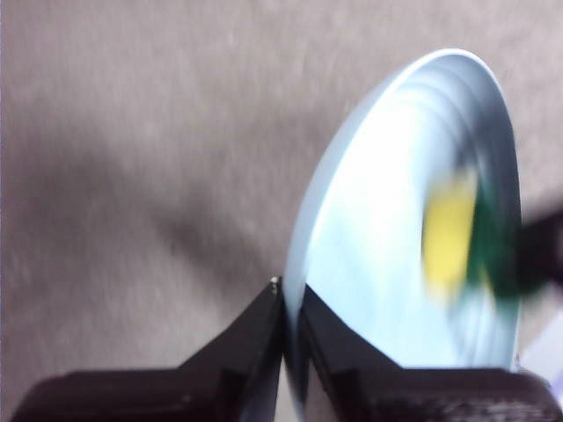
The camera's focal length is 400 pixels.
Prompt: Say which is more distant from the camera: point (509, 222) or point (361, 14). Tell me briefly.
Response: Point (361, 14) is further away.

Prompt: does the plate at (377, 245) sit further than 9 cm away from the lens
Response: yes

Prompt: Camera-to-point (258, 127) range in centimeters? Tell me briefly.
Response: Its depth is about 36.9 cm.

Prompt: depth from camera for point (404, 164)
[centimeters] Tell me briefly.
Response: Point (404, 164) sits about 17.1 cm away.

